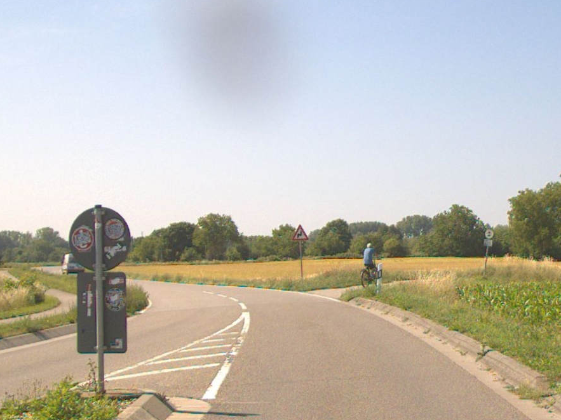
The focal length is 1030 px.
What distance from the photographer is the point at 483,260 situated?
50.2m

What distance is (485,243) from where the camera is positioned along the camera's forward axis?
1894 inches

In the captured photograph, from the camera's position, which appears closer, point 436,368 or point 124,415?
point 124,415

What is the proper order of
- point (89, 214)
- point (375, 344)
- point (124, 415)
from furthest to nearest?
point (375, 344), point (89, 214), point (124, 415)

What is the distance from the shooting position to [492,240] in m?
48.0

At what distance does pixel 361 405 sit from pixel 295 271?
3916 centimetres

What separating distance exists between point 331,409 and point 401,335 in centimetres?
857

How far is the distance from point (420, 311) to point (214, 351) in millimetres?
7614

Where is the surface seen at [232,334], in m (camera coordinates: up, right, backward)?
(-2.24, -0.89, -19.68)

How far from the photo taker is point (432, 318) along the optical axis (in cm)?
2013

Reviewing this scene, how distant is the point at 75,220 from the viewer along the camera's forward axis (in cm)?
1021

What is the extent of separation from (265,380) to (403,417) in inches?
125

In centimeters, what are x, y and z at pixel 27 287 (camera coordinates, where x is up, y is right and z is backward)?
(-333, -1108, -4732)

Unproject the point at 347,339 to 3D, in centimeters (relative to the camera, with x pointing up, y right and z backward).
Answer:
(-212, 114, -1754)

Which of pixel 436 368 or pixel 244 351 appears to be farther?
pixel 244 351

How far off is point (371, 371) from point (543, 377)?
257 centimetres

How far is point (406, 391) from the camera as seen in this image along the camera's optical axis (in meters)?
11.1

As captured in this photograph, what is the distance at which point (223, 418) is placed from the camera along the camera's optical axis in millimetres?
9422

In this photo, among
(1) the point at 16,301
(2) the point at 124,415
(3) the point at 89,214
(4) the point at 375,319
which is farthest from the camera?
(1) the point at 16,301

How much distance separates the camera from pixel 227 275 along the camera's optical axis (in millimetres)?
68256

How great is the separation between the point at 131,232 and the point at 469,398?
3.73 meters

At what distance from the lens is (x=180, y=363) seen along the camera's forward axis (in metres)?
14.2

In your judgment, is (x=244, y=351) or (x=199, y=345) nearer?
(x=244, y=351)
